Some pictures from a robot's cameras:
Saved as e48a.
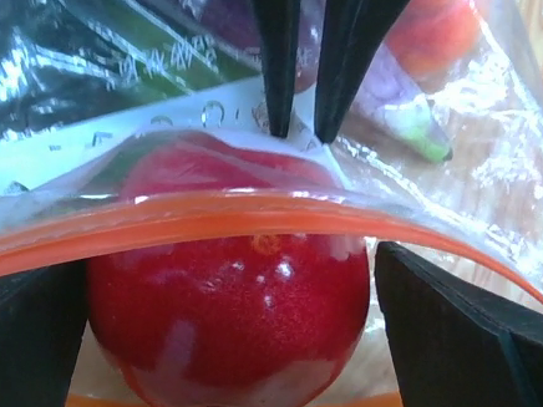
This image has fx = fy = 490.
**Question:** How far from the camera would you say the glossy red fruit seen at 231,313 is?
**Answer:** 0.096 m

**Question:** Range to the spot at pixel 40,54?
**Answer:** 0.138 m

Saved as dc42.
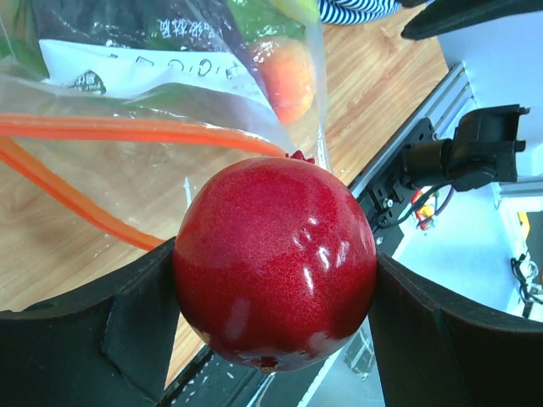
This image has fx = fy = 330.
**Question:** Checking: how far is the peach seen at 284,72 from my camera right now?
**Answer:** 0.261 m

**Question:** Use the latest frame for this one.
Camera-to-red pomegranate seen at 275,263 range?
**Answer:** 0.092 m

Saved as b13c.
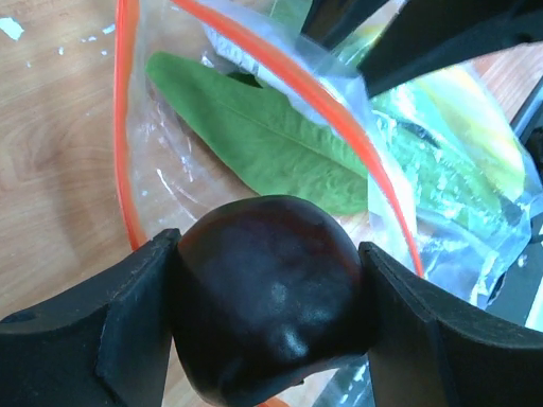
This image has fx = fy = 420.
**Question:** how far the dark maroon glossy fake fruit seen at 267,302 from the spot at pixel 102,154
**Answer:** 0.113 m

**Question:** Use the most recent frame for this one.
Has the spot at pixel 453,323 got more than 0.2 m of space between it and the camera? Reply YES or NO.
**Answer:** NO

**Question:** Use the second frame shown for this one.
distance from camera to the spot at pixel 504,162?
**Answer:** 0.360 m

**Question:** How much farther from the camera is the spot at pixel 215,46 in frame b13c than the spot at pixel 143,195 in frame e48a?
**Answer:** 0.117 m

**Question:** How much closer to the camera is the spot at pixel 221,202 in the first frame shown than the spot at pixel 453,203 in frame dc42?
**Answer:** 0.493 m

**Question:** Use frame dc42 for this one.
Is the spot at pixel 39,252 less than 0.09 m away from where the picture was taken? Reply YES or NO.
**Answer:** NO

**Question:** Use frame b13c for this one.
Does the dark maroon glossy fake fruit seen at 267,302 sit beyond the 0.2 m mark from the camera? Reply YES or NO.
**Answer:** NO

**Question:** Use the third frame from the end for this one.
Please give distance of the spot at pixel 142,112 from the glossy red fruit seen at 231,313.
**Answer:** 0.071 m

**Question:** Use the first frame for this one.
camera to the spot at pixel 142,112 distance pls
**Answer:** 0.139 m

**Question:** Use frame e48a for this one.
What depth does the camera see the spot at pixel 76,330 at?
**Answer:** 0.127 m

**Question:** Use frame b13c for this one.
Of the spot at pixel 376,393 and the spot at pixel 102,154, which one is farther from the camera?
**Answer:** The spot at pixel 102,154

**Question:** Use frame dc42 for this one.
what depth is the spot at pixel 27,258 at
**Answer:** 0.212 m

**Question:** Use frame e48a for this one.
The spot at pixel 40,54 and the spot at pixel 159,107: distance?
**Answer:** 0.040 m

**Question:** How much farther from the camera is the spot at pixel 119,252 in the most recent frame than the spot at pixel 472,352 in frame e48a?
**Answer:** 0.085 m

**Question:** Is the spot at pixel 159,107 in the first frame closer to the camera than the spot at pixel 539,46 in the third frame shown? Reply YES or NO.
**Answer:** YES

